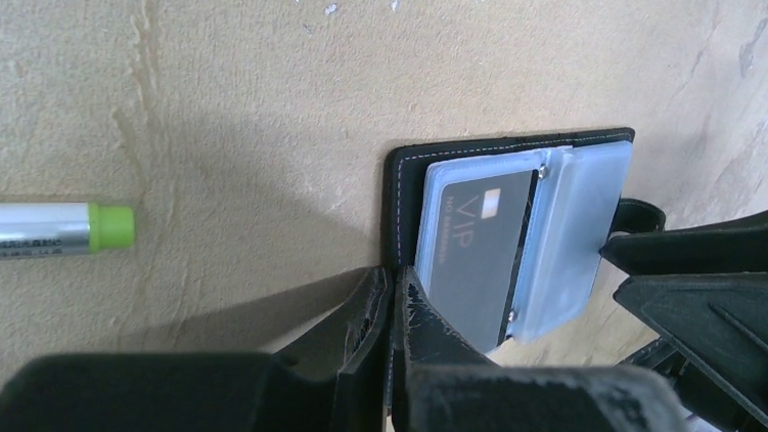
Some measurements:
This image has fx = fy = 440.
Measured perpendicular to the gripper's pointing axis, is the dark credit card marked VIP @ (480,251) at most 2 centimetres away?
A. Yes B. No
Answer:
B
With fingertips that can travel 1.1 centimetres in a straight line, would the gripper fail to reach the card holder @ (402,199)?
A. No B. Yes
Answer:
B
